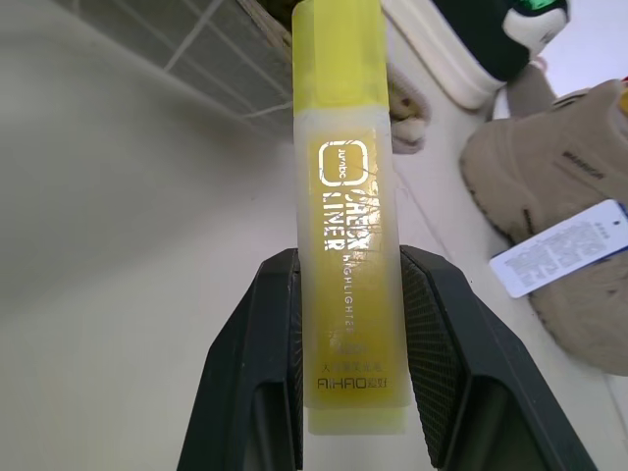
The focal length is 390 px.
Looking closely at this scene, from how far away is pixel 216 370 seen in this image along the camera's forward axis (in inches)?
2.43

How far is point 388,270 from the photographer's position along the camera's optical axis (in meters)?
0.087

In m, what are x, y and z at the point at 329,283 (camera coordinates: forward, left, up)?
(0.087, -0.004, -0.011)

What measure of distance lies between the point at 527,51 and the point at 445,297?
39.1 centimetres

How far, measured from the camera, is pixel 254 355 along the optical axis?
6.2cm

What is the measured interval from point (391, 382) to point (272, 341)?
0.111 ft

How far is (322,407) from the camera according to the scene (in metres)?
0.084

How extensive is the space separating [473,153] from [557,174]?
6.9 cm

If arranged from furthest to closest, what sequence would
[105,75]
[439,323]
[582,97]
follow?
1. [582,97]
2. [105,75]
3. [439,323]

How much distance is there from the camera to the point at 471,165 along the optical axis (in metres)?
0.351

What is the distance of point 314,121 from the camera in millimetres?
94

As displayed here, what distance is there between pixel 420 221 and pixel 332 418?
23.9cm

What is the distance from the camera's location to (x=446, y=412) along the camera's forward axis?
0.207 feet

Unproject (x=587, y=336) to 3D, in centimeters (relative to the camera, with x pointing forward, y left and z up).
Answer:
(34.5, -24.7, -9.1)

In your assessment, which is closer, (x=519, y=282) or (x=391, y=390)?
(x=391, y=390)

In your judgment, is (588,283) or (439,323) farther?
(588,283)

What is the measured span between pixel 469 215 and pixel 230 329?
32.3 centimetres

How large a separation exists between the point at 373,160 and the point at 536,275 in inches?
12.08

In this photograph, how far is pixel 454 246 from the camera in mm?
319

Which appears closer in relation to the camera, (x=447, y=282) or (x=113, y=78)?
(x=447, y=282)

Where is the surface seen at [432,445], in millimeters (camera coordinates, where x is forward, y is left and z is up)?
(71, -22, -39)

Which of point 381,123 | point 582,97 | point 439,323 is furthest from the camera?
point 582,97

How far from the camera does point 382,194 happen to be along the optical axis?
91 mm
